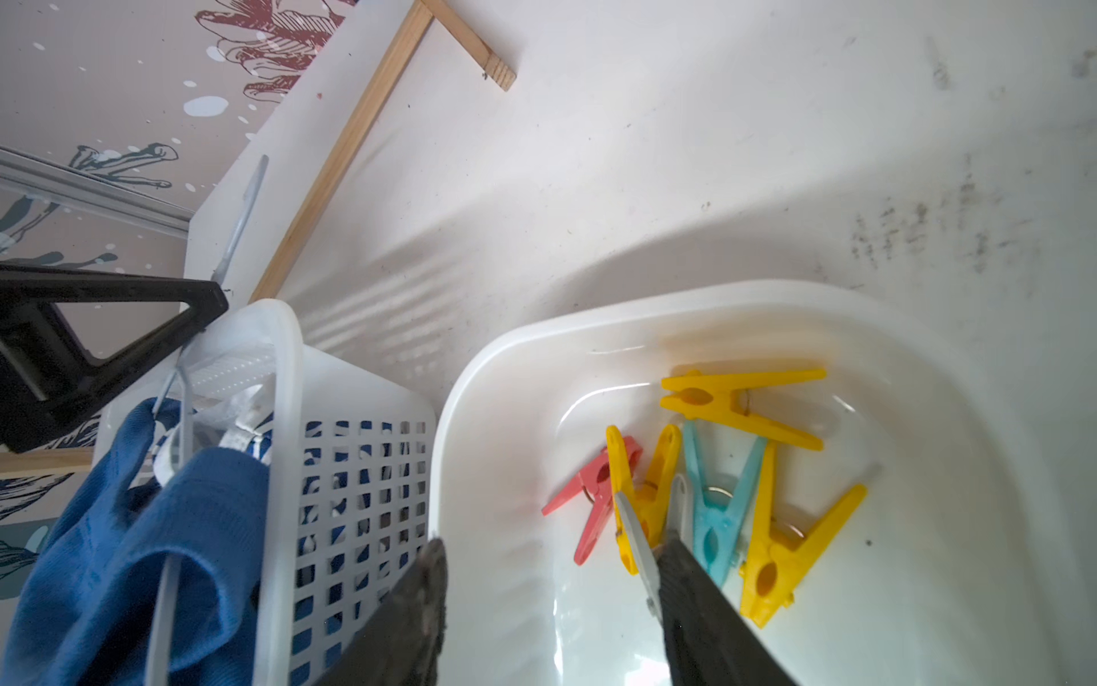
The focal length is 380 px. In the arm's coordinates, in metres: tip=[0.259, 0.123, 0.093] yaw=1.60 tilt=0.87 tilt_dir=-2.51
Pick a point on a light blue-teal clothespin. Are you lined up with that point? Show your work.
Light blue-teal clothespin: at (721, 520)
Where the gripper would land if it went straight down: (627, 523)
Gap right in the image: about 0.026 m
Gap up in the image: about 0.000 m
Image right, in the arm's axes = (cos(yaw), sin(yaw)) = (cos(1.60), sin(1.60)) = (-0.029, 1.000)
Image up, in the arm's axes = (-sin(yaw), cos(yaw)) = (-1.000, -0.029)
Move = gap right * image right + gap up * image up = 0.026 * (-0.029, 1.000) + 0.000 * (-1.000, -0.029) = (-0.001, 0.026) m
New position = tip + move = (0.259, 0.123) + (-0.001, 0.026) = (0.258, 0.149) m
Distance to move = sqrt((-0.001)^2 + 0.026^2) = 0.026 m
Lined up (within 0.02 m)? 0.026 >= 0.02, so no
